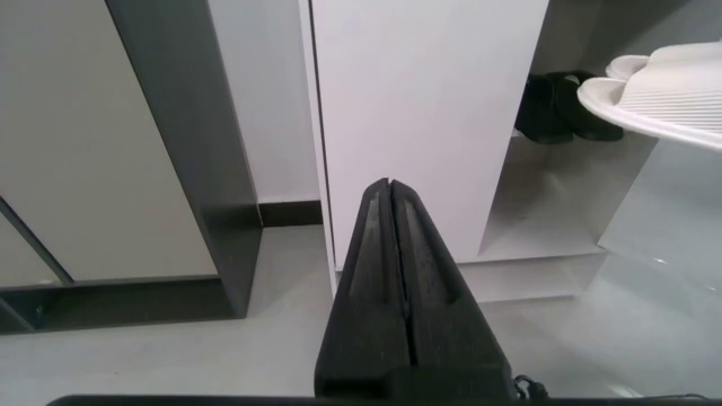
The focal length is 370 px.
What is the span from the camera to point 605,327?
0.640 m

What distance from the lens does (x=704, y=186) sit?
0.462 m

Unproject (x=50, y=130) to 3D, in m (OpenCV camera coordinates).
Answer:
(-0.327, -0.085, 0.391)

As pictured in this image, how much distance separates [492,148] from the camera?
17.67 inches

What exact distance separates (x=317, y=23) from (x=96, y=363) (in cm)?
62.4

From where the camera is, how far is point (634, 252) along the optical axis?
562 millimetres

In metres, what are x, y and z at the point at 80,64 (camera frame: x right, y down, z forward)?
(-0.264, -0.138, 0.350)

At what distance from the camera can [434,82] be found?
15.21 inches

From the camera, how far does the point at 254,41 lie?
0.581 m

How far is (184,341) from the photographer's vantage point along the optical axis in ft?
2.050

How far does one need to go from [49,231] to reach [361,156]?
0.421 meters

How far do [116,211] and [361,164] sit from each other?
12.46 inches

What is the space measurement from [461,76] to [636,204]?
0.345 m

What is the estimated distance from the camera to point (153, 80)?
0.381 m

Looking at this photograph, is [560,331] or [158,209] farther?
[560,331]

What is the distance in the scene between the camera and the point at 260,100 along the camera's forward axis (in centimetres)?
64.7

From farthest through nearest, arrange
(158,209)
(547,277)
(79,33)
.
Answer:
(547,277)
(158,209)
(79,33)

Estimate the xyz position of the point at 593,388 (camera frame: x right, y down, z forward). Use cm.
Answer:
(36.3, 27.7, 57.4)

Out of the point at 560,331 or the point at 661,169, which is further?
the point at 560,331

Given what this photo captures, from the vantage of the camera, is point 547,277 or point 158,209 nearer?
point 158,209

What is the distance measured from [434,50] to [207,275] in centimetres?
44.7

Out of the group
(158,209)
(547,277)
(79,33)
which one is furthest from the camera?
(547,277)

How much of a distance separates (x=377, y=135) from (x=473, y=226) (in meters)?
0.212
